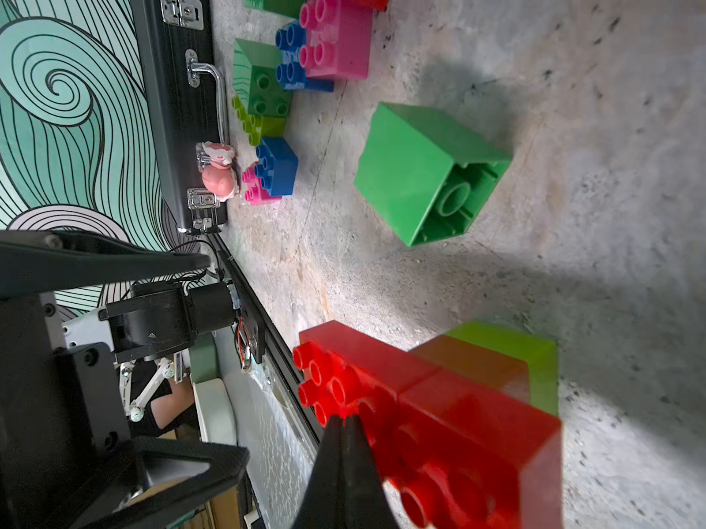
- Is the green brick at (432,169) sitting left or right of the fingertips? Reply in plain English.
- Compared with the jaws, the green brick at (432,169) is off to the right.
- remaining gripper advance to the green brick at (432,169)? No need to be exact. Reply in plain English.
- Counting only the direction the gripper points, the green brick at (432,169) is ahead of the jaw tips by 0.03 m.
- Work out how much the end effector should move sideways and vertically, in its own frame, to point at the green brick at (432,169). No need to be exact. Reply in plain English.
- The in-plane displacement from the gripper axis to the green brick at (432,169) amounts to 0.03 m right and 0.07 m up.
